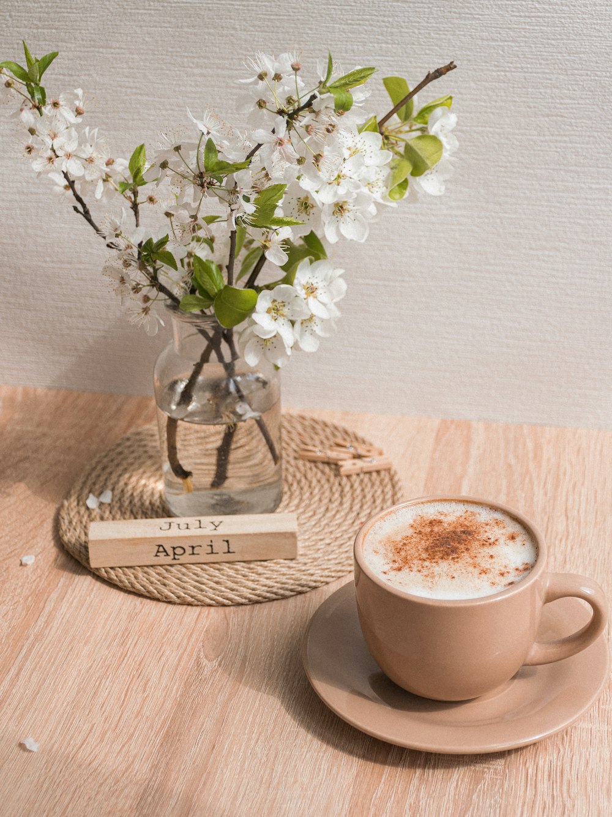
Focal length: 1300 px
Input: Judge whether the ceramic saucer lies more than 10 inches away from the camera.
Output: yes
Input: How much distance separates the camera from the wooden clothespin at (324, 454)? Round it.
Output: 32 inches
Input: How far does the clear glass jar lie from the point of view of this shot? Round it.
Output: 29 inches
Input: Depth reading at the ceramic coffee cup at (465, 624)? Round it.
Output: 23 inches
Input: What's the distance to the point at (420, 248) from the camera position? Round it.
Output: 33 inches
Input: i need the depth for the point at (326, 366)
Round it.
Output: 35 inches
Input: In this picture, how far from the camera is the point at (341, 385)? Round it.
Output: 35 inches
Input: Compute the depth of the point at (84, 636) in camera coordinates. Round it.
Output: 27 inches
